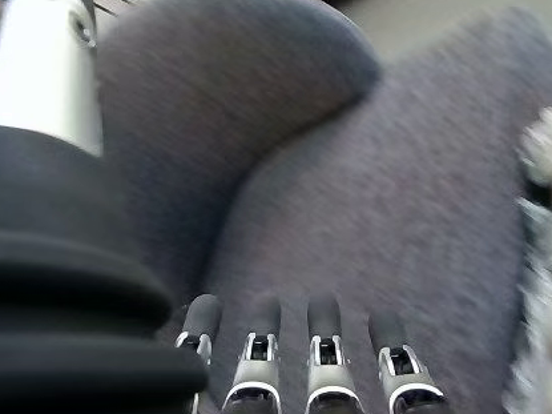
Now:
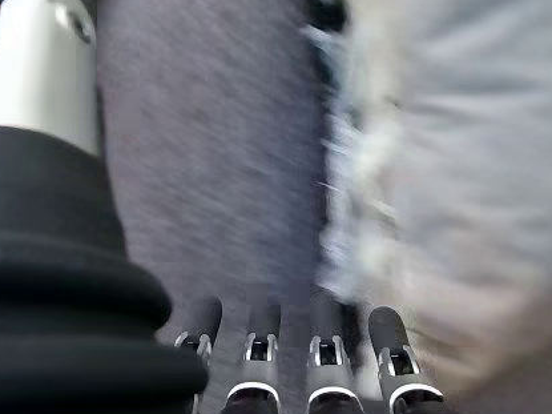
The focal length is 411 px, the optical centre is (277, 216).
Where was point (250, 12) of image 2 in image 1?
[479, 180]
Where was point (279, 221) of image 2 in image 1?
[483, 345]
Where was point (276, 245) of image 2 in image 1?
[475, 363]
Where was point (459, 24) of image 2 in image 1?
out of view
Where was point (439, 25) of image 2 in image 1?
out of view
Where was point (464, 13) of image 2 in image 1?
out of view
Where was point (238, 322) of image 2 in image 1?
out of view
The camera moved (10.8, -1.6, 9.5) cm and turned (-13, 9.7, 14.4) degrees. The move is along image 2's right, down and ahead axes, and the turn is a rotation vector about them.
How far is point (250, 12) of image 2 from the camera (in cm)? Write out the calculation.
Same point in image 1: (479, 180)
Lens distortion: small
Without the rotation = (479, 180) rotated by (13, -9.7, -14.4) degrees = (381, 47)
Parallax in x = 381 - 250 = 131 px
Pixels from centre = 381 - 277 = 104 px
Depth = (focal length * move right - pixels from centre * move ahead) / parallax = (411 * 10.8 - 104 * 9.5) / 131 = (4438.8 - 988) / 131 = 3450.8 / 131 = 26.3 cm
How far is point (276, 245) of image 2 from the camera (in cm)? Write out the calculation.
Same point in image 1: (475, 363)
Lens distortion: small
Without the rotation = (475, 363) rotated by (13, -9.7, -14.4) degrees = (405, 220)
Parallax in x = 405 - 276 = 129 px
Pixels from centre = 405 - 277 = 128 px
Depth = (focal length * move right - pixels from centre * move ahead) / parallax = (411 * 10.8 - 128 * 9.5) / 129 = (4438.8 - 1216) / 129 = 3222.8 / 129 = 25.0 cm
